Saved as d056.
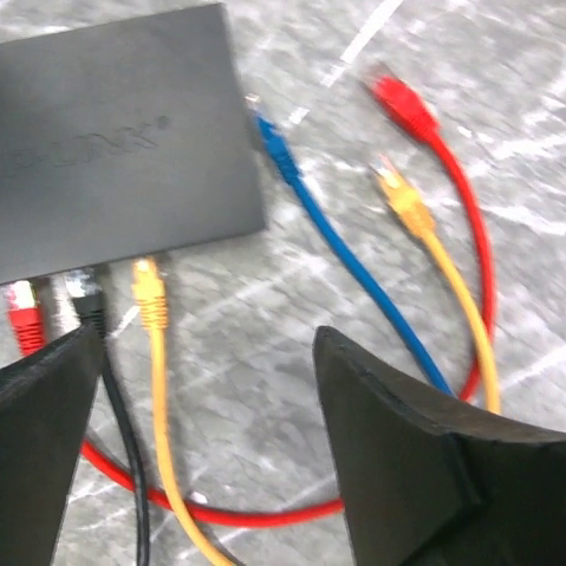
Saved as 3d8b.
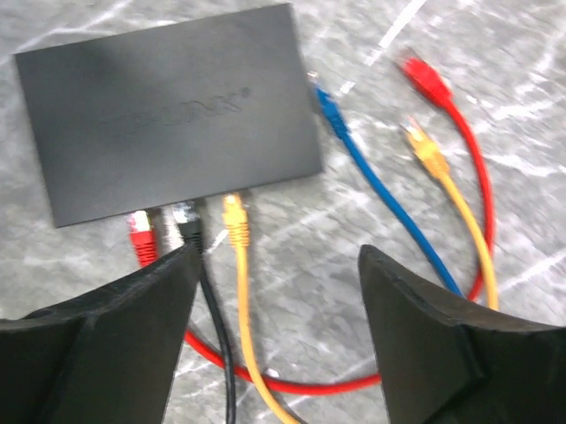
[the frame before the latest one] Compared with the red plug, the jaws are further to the right in the image.
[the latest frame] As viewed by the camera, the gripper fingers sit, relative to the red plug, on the right.
